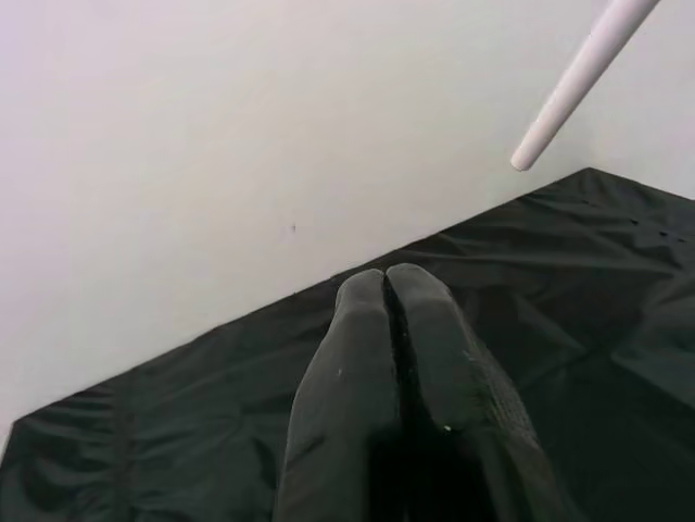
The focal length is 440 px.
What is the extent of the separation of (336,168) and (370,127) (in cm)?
6.3

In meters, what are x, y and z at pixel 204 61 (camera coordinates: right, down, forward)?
(-0.136, -0.185, 0.410)

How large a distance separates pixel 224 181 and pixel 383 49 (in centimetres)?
22.6

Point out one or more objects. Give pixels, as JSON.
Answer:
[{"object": "white table leg", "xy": [582, 83]}]

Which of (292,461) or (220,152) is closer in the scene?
(292,461)

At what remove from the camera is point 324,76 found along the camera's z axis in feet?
1.549

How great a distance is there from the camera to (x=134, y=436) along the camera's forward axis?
0.513 meters

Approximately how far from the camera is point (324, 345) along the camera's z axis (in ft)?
0.239

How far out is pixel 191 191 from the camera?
470 millimetres

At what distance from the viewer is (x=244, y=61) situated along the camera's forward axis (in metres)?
0.423

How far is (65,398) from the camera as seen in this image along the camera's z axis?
1.855ft

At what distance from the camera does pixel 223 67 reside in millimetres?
418

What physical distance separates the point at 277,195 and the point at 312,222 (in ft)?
0.200

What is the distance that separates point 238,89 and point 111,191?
164mm

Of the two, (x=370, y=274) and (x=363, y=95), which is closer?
(x=370, y=274)

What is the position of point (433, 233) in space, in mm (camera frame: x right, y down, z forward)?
(121, -40, 653)

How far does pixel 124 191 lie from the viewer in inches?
17.64

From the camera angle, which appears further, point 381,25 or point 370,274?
point 381,25
